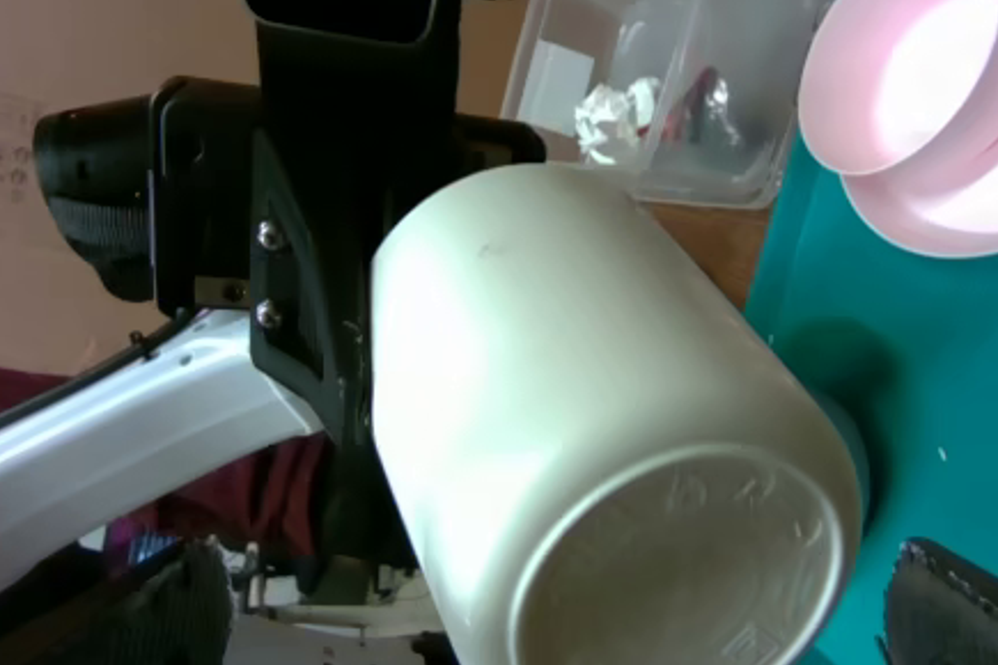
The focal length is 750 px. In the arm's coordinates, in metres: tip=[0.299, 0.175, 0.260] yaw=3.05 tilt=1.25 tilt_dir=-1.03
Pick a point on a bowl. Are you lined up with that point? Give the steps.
Bowl: at (921, 69)
Going straight down, the gripper lands at: (554, 576)
Gap right in the picture ≈ -0.077 m (measured in the arm's xy plane; from this camera angle, the point appears right of the landing spot)
Gap up in the picture ≈ 0.265 m
Picture right, in the arm's axes = (cos(yaw), sin(yaw)) = (cos(3.05), sin(3.05)) = (-0.996, 0.091)
Picture up, in the arm's axes = (-sin(yaw), cos(yaw)) = (-0.091, -0.996)
Move = gap right × picture right + gap up × picture up = -0.077 × (-0.996, 0.091) + 0.265 × (-0.091, -0.996) = (0.053, -0.271) m
Target = tip + move = (0.299, 0.175) + (0.053, -0.271) = (0.352, -0.096) m
Length of the move = √(0.053² + (-0.271)²) = 0.276 m
Lined up (within 0.02 m)? 0.276 ≥ 0.02, so no
